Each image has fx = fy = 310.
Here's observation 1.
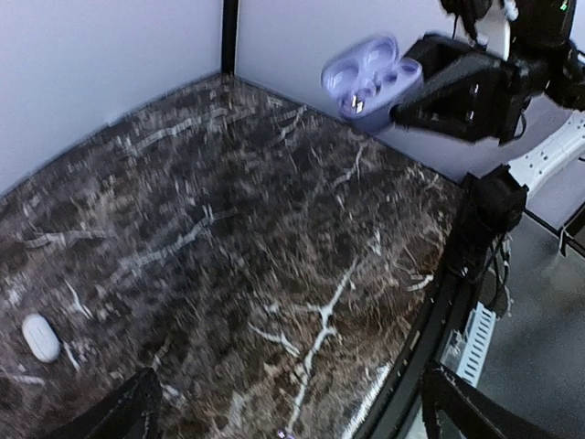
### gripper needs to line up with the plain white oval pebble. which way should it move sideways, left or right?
Left.

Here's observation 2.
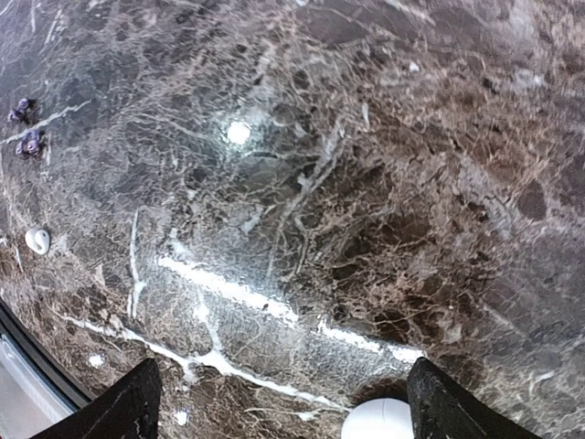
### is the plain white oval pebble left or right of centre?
Left.

